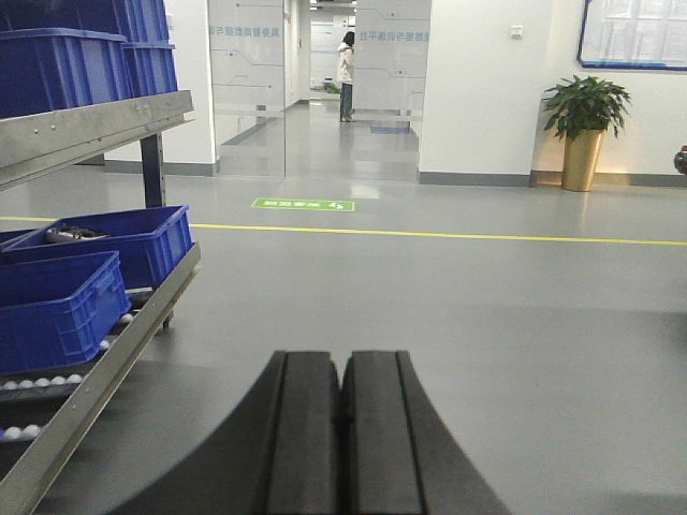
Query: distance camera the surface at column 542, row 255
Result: It's roughly 2.89 m from the lens.
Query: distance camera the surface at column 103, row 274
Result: It's roughly 1.28 m from the lens.
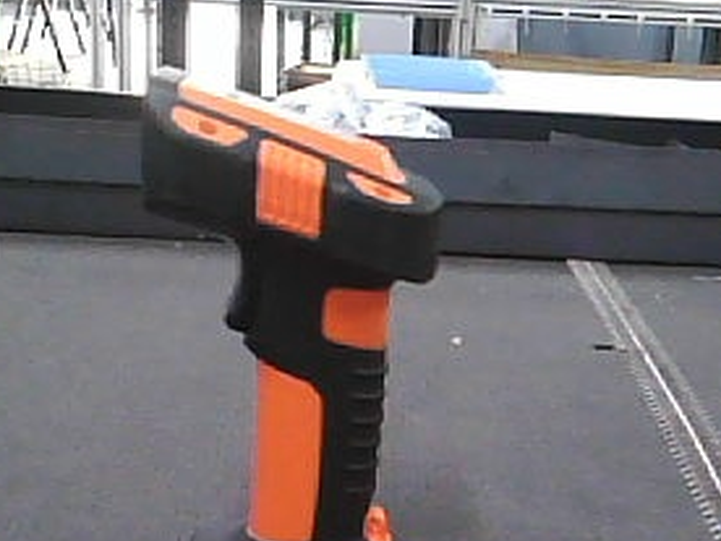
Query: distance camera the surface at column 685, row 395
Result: It's roughly 0.71 m from the lens.
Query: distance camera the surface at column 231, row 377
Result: It's roughly 0.69 m from the lens.
